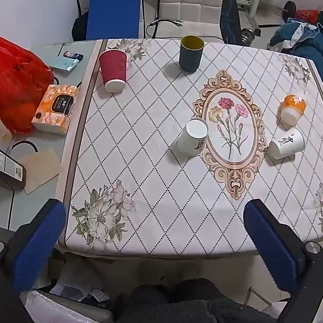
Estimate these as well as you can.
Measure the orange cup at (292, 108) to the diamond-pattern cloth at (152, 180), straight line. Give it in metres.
It's about 0.458 m.
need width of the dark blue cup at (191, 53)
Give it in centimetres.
Somewhere near 6.7 cm.
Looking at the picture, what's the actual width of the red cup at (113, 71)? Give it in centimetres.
roughly 7.6 cm
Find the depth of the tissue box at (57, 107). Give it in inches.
About 22.1 in from the camera.
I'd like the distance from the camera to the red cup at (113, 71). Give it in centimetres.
That's 60.3 cm.
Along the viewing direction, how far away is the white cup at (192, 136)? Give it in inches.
I'd say 19.1 in.
